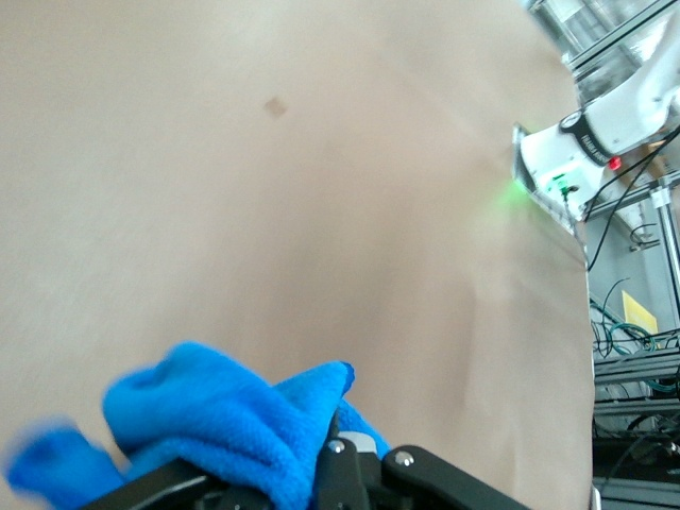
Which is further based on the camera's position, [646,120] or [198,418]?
[646,120]

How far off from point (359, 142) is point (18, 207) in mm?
427

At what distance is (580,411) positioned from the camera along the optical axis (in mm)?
697

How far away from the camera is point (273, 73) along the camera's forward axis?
22.41 inches

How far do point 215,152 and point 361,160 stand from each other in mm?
222

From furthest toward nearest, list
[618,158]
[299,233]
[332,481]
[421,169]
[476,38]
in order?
1. [476,38]
2. [618,158]
3. [421,169]
4. [299,233]
5. [332,481]

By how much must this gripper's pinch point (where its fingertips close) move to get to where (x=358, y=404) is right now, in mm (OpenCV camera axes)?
(27, 100, 298)

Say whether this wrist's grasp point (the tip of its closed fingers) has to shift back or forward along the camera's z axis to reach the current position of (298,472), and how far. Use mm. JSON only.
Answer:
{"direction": "back", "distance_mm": 60}

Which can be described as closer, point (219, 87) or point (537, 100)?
point (219, 87)

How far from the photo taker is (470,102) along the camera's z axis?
2.842 ft

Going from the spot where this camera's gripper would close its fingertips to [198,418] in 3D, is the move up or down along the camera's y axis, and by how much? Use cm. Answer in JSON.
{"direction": "up", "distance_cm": 1.8}

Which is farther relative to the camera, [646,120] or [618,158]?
[618,158]

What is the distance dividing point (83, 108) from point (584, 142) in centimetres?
83.6

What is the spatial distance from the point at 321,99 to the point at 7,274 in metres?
0.443

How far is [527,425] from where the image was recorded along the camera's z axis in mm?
610

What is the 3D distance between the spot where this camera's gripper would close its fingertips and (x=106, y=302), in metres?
0.277

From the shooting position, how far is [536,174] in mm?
888

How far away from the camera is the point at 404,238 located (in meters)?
0.602

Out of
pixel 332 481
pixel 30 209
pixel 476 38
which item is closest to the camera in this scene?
pixel 332 481

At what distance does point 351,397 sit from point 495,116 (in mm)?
731

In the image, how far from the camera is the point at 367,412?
1.523ft

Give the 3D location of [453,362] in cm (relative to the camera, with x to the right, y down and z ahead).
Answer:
(15.2, 14.3, 56.9)

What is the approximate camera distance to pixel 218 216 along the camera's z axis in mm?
447

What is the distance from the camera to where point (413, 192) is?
0.652m

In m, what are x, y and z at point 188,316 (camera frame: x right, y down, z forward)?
(-0.148, 0.054, 0.393)

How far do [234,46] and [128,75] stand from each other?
16.0 centimetres

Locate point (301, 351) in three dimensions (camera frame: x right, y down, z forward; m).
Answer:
(-0.046, 0.099, 0.446)
